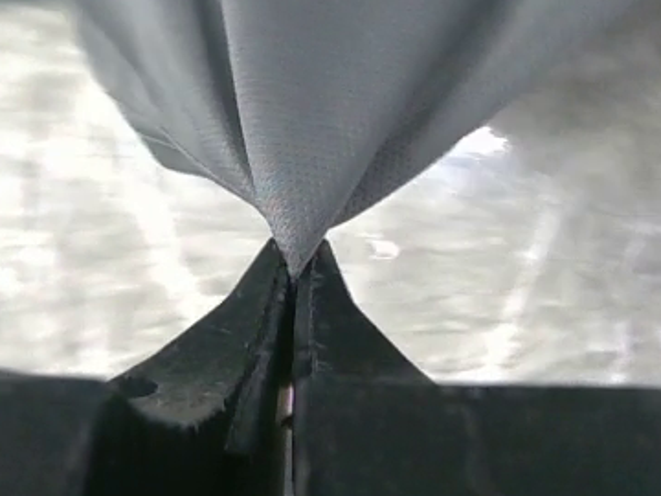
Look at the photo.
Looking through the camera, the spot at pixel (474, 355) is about 241 mm away.
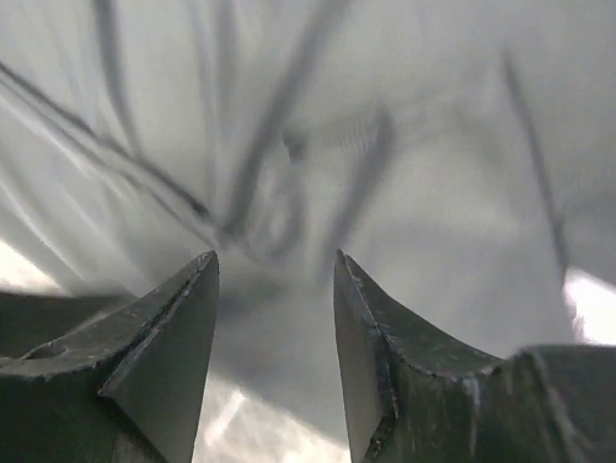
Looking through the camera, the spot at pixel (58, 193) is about 330 mm away.
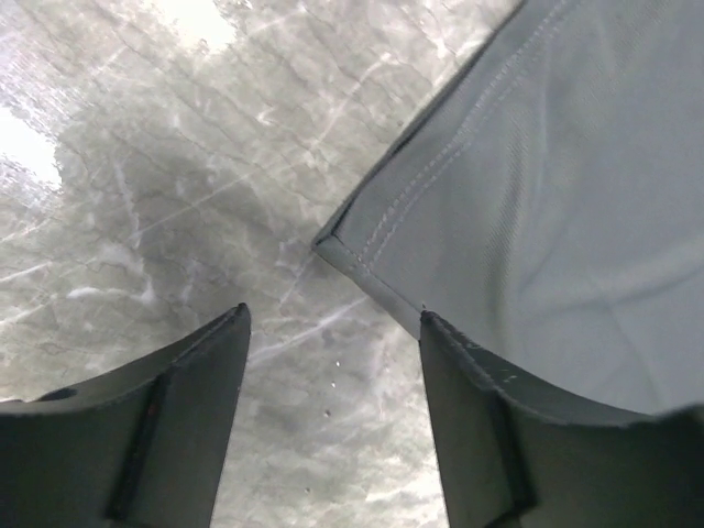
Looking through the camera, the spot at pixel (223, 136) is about 132 mm away.
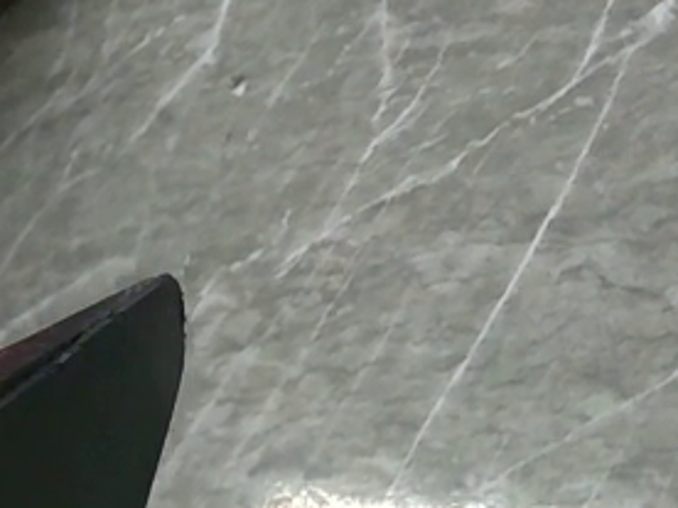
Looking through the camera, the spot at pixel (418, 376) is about 404 mm away.
